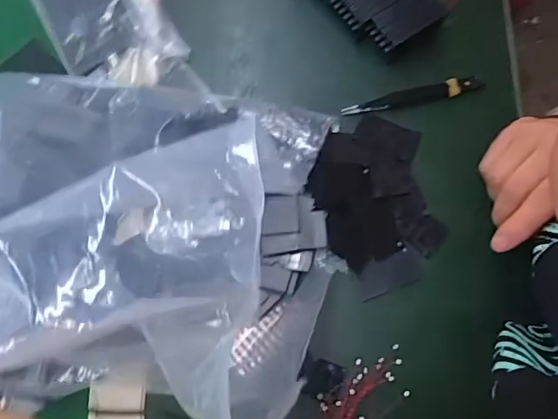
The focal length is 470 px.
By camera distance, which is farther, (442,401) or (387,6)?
(387,6)

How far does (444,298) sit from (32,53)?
41.0 cm

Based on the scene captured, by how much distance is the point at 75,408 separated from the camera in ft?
0.924

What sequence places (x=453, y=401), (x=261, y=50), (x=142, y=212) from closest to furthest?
1. (x=142, y=212)
2. (x=453, y=401)
3. (x=261, y=50)

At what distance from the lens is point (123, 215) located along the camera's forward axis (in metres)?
0.184

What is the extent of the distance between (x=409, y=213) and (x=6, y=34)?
0.391 m

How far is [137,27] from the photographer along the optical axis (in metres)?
0.392

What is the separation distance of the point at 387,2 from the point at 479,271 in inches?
8.88

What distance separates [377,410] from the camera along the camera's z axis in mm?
328

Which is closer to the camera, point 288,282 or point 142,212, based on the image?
point 142,212

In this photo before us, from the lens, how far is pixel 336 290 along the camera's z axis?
1.223 feet

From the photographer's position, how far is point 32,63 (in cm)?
42.4

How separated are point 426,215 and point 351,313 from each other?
0.098 meters

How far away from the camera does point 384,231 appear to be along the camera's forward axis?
364 mm

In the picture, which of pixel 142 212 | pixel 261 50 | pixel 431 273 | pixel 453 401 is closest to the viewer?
pixel 142 212

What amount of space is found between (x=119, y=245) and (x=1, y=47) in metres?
0.350

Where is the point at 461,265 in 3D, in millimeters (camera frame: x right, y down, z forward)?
(140, 43, 357)

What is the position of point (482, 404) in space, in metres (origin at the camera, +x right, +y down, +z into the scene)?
(0.135, 0.130, 0.311)

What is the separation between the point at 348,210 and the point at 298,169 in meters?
0.053

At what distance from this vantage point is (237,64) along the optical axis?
396 mm

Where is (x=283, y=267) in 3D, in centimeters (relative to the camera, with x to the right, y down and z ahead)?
(0.4, 4.2, 33.9)

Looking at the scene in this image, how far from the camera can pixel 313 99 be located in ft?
1.290

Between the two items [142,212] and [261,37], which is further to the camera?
[261,37]
